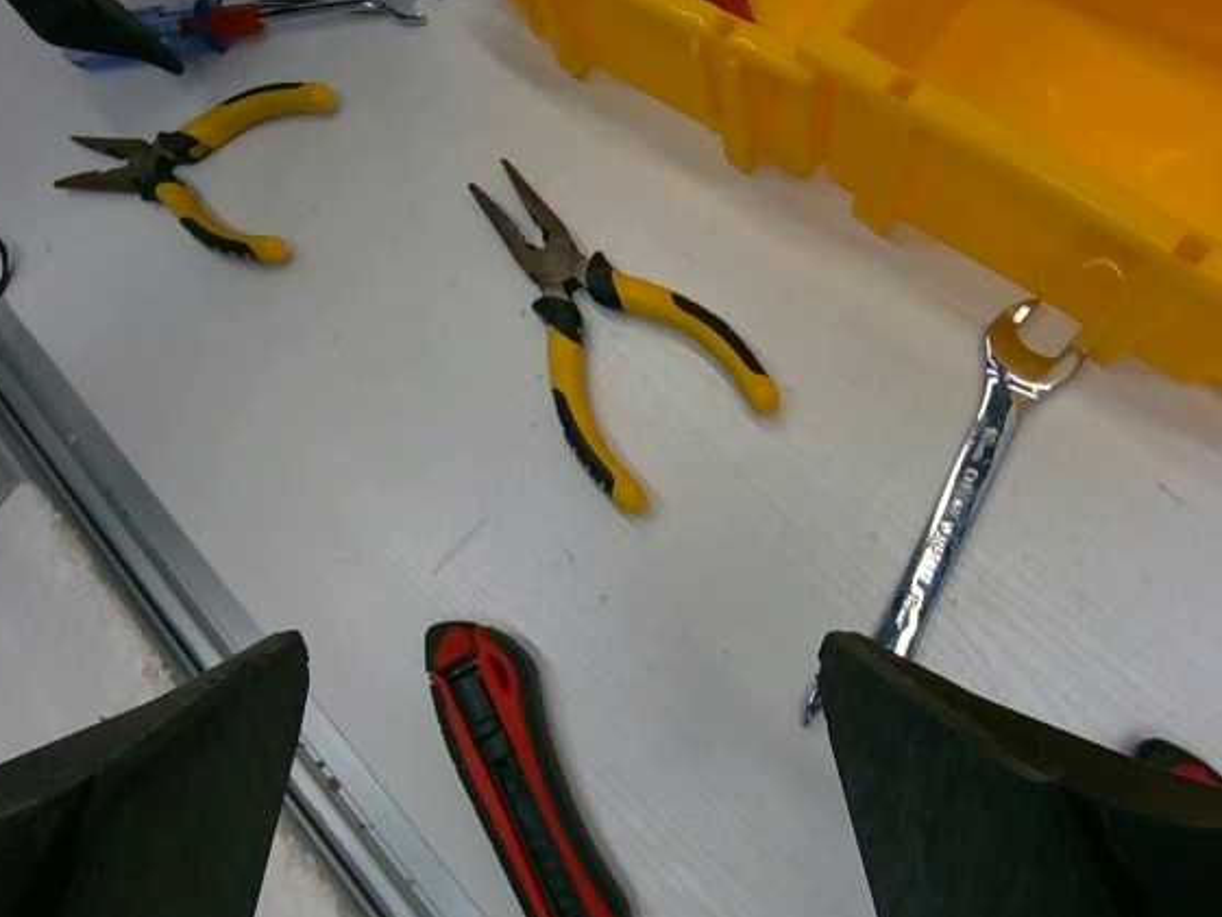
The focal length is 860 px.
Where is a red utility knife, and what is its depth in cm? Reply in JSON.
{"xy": [484, 678], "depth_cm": 31.2}
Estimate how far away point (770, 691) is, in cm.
29.9
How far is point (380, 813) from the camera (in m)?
0.333
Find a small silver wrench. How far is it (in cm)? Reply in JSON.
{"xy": [1022, 373], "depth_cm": 29.2}
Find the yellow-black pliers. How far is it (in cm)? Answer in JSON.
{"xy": [556, 264], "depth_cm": 34.2}
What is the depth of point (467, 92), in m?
0.381
